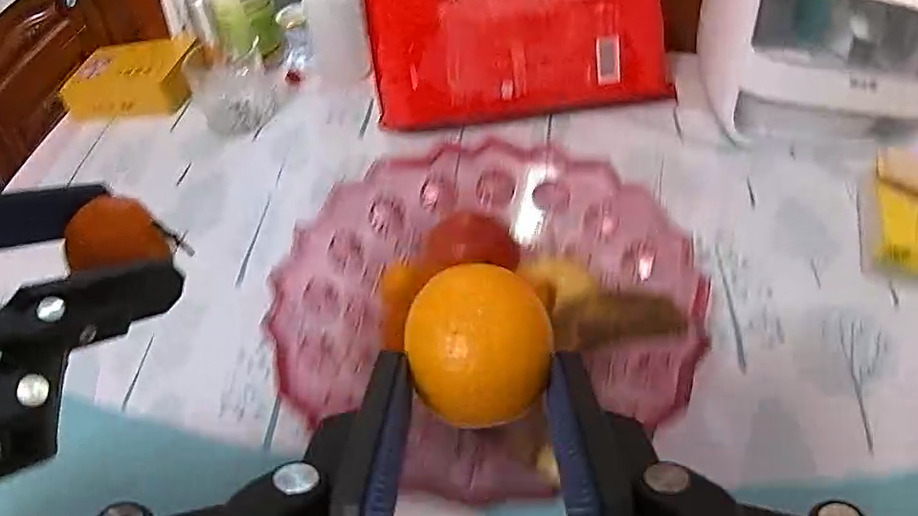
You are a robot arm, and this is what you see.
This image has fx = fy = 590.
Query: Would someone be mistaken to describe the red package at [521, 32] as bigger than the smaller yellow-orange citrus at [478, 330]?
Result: no
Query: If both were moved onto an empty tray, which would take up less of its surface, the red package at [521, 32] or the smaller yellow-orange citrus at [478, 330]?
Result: the smaller yellow-orange citrus
